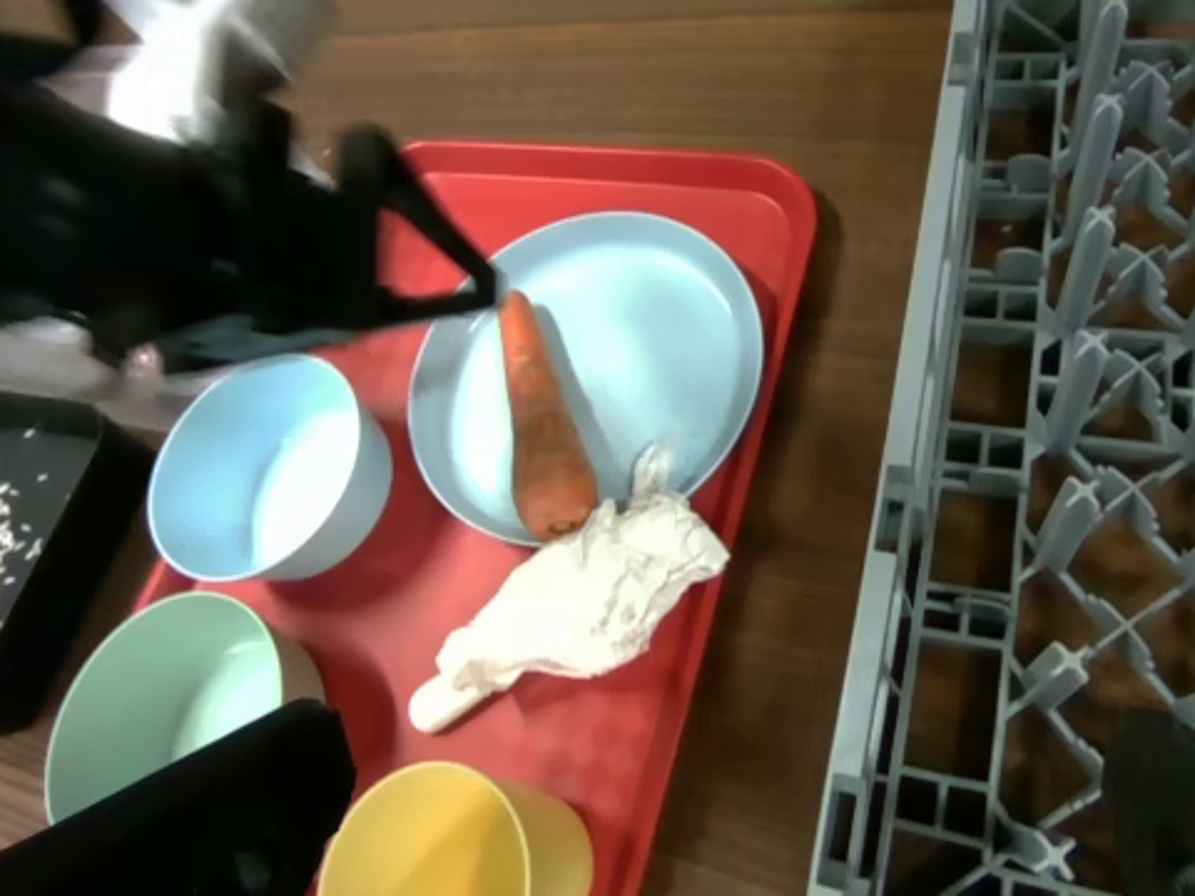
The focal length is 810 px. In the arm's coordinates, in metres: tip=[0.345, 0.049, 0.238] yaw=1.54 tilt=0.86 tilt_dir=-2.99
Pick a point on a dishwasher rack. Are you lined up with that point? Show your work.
Dishwasher rack: at (1168, 103)
Spot straight below the gripper: (827, 778)
Gap right in the image ≈ 0.164 m
Gap up in the image ≈ 0.289 m
Image right, in the arm's axes = (cos(yaw), sin(yaw)) = (cos(1.54), sin(1.54)) = (0.031, 1.000)
Image up, in the arm's axes = (-sin(yaw), cos(yaw)) = (-1.000, 0.031)
Move = gap right * image right + gap up * image up = 0.164 * (0.031, 1.000) + 0.289 * (-1.000, 0.031) = (-0.284, 0.173) m
New position = tip + move = (0.345, 0.049) + (-0.284, 0.173) = (0.061, 0.222) m
Distance to move = sqrt((-0.284)^2 + 0.173^2) = 0.333 m
Lined up (within 0.02 m)? 0.333 >= 0.02, so no
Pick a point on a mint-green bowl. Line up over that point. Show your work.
Mint-green bowl: at (190, 670)
Spot straight below the gripper: (827, 778)
Gap right in the image ≈ -0.311 m
Gap up in the image ≈ 0.048 m
Image right, in the arm's axes = (cos(yaw), sin(yaw)) = (cos(1.54), sin(1.54)) = (0.031, 1.000)
Image up, in the arm's axes = (-sin(yaw), cos(yaw)) = (-1.000, 0.031)
Move = gap right * image right + gap up * image up = -0.311 * (0.031, 1.000) + 0.048 * (-1.000, 0.031) = (-0.058, -0.310) m
New position = tip + move = (0.345, 0.049) + (-0.058, -0.310) = (0.287, -0.261) m
Distance to move = sqrt((-0.058)^2 + (-0.310)^2) = 0.315 m
Lined up to begin with (within 0.02 m)? 0.315 >= 0.02, so no
